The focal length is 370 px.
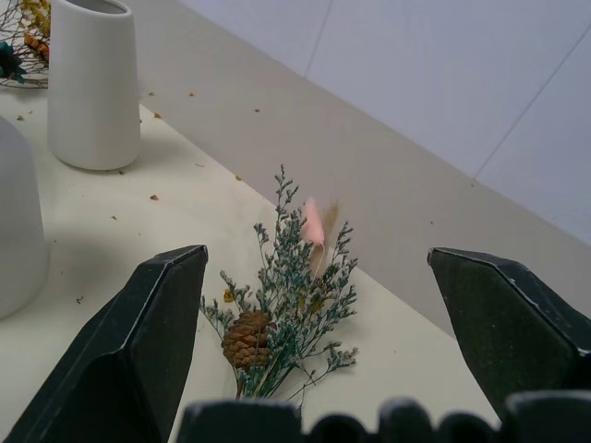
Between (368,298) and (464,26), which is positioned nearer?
(368,298)

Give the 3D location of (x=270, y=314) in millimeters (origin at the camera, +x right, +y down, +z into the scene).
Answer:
(-17, 73, 282)

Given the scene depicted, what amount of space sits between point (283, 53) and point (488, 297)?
788mm

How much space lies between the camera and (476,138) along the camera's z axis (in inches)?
24.45

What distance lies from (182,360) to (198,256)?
0.026m

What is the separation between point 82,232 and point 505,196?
2.100 ft

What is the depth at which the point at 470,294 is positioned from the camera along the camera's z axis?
8.4cm

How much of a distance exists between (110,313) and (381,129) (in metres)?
0.703

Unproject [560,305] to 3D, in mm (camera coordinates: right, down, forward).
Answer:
(49, 15, 66)

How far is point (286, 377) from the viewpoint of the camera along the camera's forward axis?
252 mm

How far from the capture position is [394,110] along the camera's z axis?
68.1 centimetres

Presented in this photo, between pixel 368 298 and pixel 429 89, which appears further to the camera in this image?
pixel 429 89

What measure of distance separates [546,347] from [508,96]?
2.077ft

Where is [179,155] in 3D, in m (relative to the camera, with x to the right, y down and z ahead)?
(-0.129, -0.075, 0.416)

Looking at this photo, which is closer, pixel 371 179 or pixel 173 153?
pixel 173 153

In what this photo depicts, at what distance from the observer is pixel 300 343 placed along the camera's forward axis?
25.2cm

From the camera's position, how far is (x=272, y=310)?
0.288m

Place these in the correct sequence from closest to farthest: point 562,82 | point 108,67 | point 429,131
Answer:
1. point 108,67
2. point 562,82
3. point 429,131

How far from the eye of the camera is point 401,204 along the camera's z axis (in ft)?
1.688

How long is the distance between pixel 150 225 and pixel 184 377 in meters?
0.261

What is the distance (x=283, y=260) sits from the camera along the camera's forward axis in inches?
12.59

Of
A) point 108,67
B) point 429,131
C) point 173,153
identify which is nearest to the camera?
point 108,67

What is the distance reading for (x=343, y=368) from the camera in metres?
0.275
